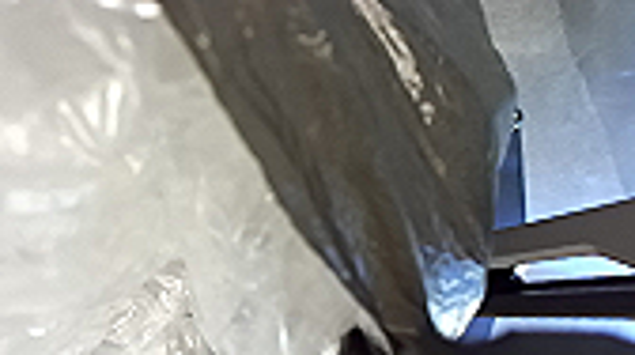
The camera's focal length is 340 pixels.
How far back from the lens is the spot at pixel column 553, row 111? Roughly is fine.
About 47 inches
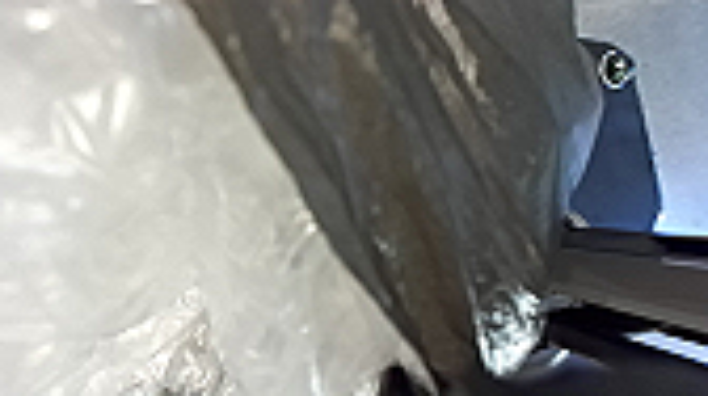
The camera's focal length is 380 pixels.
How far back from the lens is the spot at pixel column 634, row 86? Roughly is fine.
About 21 inches
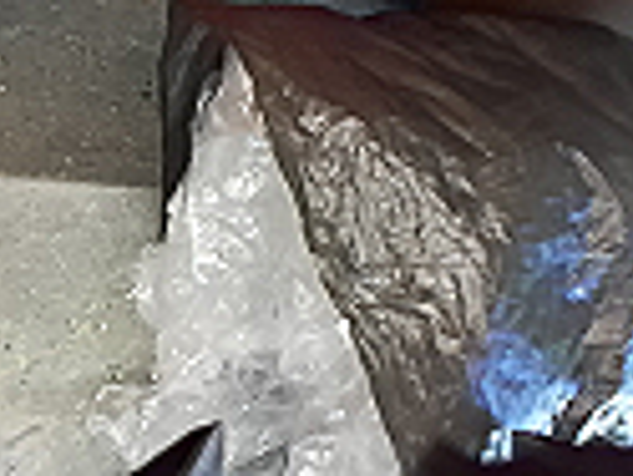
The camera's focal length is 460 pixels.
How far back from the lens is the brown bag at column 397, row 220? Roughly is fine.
About 5 inches
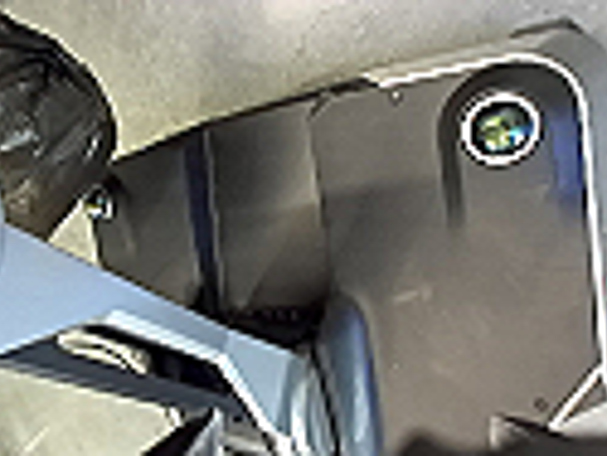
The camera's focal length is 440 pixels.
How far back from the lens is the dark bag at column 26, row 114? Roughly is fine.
About 15 inches
